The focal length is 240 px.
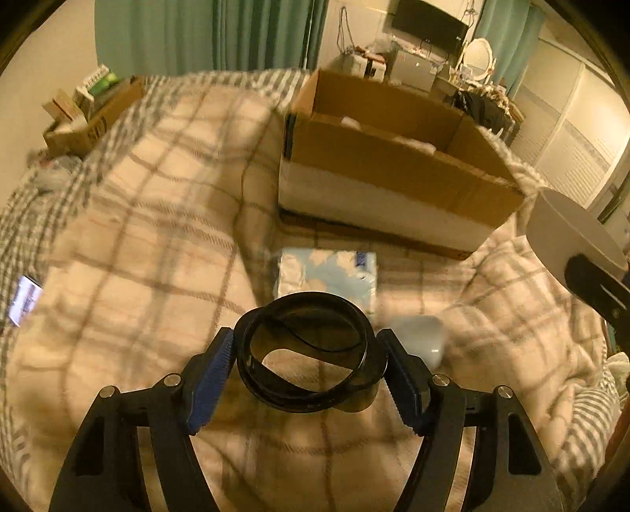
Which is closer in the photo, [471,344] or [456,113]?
[471,344]

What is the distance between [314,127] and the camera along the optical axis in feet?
0.448

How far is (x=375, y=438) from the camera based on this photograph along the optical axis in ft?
0.367

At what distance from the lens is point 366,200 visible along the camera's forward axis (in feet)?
0.589

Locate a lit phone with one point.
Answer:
(25,299)

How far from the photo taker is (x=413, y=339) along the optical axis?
150 millimetres

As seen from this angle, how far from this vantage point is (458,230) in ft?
0.616

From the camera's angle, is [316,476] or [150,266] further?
[150,266]

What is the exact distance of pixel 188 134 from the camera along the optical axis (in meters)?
0.204

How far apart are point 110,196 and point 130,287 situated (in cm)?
6.9

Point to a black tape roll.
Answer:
[311, 350]

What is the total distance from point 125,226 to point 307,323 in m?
0.142

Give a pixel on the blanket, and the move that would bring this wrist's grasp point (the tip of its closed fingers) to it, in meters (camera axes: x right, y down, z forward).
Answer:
(138,236), offset (-0.121, -0.058, 0.013)

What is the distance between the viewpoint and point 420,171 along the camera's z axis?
0.483 feet

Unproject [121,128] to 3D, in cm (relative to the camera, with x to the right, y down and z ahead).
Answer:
(-27.5, -21.1, 23.6)

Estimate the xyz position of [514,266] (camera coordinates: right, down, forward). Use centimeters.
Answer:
(22.5, -0.3, 19.0)

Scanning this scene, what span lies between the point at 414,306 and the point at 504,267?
121mm

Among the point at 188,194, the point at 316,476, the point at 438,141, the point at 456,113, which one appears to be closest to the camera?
the point at 316,476

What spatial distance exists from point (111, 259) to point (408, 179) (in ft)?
0.728

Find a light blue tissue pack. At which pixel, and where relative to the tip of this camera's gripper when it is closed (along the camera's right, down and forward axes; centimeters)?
(327, 275), offset (1.6, -3.0, 4.4)

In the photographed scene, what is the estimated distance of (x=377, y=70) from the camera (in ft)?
4.239
